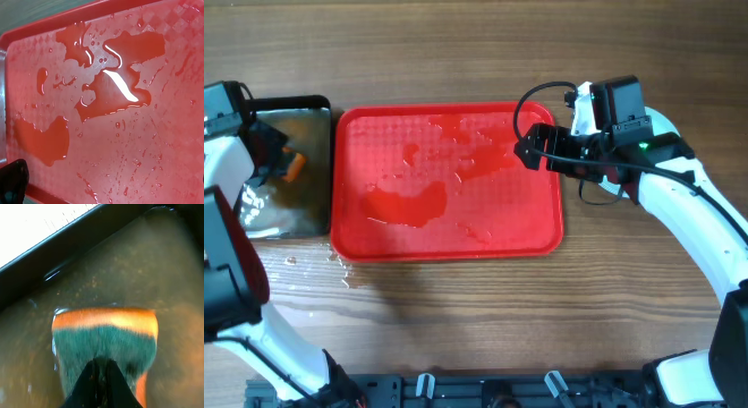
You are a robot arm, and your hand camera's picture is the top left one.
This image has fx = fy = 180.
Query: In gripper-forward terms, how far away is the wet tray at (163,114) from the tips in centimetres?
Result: 10.2 centimetres
